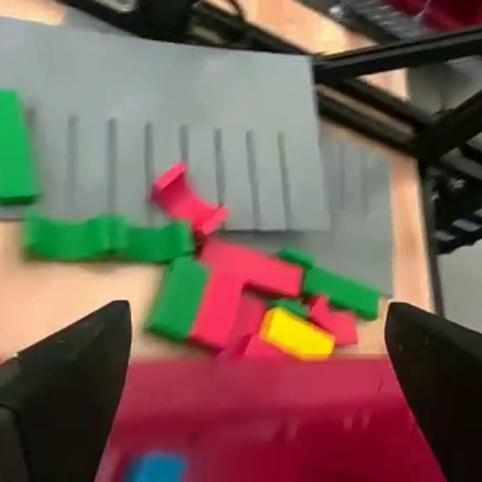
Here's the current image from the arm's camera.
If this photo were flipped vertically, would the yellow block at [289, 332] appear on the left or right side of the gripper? Right.
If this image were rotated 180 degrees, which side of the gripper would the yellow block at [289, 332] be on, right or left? Left.
